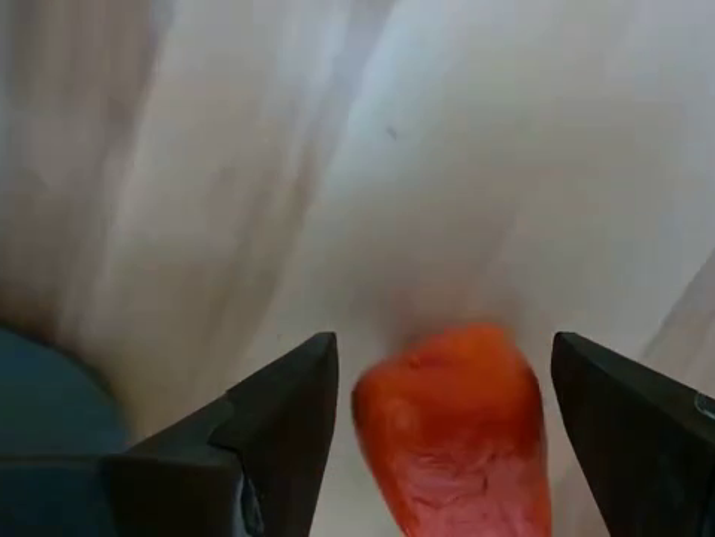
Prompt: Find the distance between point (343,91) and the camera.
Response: Approximately 106 millimeters

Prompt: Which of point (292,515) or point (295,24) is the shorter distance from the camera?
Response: Point (292,515)

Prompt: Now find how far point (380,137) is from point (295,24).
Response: Approximately 29 millimeters

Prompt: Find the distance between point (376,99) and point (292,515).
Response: Approximately 83 millimeters

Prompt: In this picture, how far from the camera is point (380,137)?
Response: Approximately 108 millimeters

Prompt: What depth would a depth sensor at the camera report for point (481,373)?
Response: Approximately 98 millimeters

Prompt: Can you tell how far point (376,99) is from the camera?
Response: Approximately 106 millimeters

